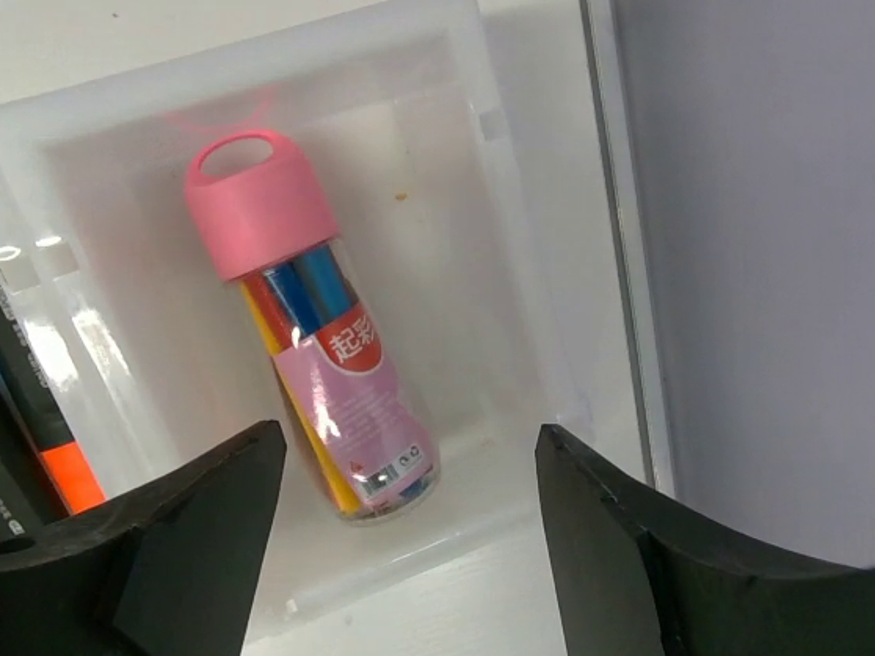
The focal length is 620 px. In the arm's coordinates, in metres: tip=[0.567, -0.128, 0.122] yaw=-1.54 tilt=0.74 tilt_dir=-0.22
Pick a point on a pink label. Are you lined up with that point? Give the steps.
Pink label: pixel (323, 347)
Spot straight below the gripper: (379, 393)
Gap right in the picture: about -0.018 m
Gap up in the picture: about 0.016 m
Picture right, in the arm's axes = (cos(yaw), sin(yaw)) = (cos(-1.54), sin(-1.54)) = (0.031, -1.000)
Picture up, in the arm's axes = (-sin(yaw), cos(yaw)) = (1.000, 0.031)
Move = gap right * picture right + gap up * picture up = -0.018 * (0.031, -1.000) + 0.016 * (1.000, 0.031) = (0.015, 0.018) m
Target = tip + move = (0.567, -0.128) + (0.015, 0.018) = (0.582, -0.110) m
Length of the move = sqrt(0.015^2 + 0.018^2) = 0.023 m
Lined up (within 0.02 m)? 0.023 >= 0.02, so no
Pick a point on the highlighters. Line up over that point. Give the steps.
Highlighters: pixel (10, 379)
Spot straight below the gripper: (379, 393)
Gap right in the picture: about -0.119 m
Gap up in the picture: about 0.004 m
Picture right, in the arm's axes = (cos(yaw), sin(yaw)) = (cos(-1.54), sin(-1.54)) = (0.031, -1.000)
Picture up, in the arm's axes = (-sin(yaw), cos(yaw)) = (1.000, 0.031)
Move = gap right * picture right + gap up * picture up = -0.119 * (0.031, -1.000) + 0.004 * (1.000, 0.031) = (0.000, 0.119) m
Target = tip + move = (0.567, -0.128) + (0.000, 0.119) = (0.567, -0.009) m
Length of the move = sqrt(0.000^2 + 0.119^2) = 0.119 m
Already lined up (within 0.02 m)? 0.119 >= 0.02, so no
